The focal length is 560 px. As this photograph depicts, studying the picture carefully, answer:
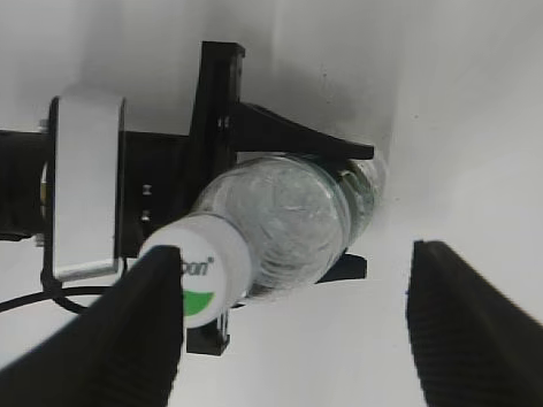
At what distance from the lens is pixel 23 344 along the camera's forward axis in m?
0.433

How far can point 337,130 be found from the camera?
317 millimetres

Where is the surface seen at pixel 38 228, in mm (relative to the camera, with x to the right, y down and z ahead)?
(-112, 11, 282)

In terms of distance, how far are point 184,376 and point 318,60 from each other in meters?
0.224

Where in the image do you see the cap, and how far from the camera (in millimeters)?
(197, 269), 155 millimeters

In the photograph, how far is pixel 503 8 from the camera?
0.903 feet

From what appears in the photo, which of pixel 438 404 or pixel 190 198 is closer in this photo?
pixel 438 404

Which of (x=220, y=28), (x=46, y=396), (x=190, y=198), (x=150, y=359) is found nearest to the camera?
(x=46, y=396)

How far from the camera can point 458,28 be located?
285 millimetres

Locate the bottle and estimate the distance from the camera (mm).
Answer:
[289,216], 215 mm

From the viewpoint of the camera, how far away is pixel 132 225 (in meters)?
0.256

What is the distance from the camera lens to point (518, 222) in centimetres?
29.1

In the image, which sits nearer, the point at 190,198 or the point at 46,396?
the point at 46,396

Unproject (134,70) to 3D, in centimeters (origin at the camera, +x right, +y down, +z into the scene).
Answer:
(-8.5, -8.3, 35.2)

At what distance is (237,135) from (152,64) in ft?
0.381

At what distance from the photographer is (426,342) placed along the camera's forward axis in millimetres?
107

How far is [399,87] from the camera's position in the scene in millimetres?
301

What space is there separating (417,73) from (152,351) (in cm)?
23.8

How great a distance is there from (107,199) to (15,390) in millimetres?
134
